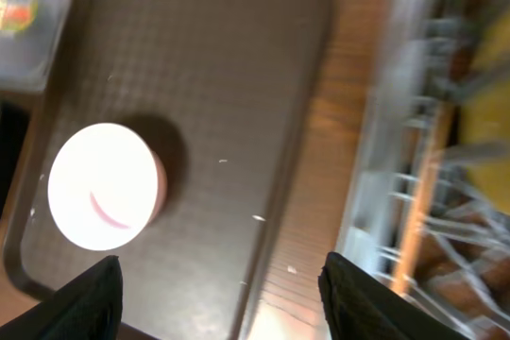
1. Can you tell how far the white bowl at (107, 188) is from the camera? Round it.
34 centimeters or so.
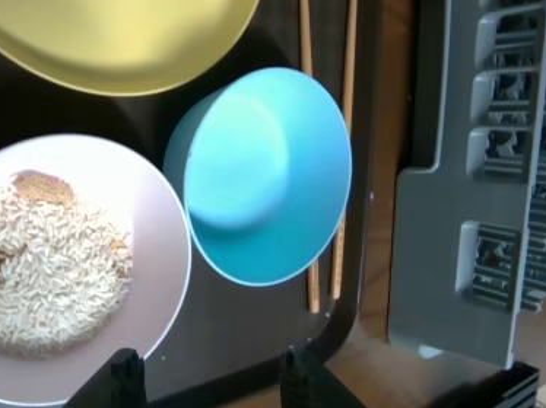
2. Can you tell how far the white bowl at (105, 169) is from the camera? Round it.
23 centimeters or so.
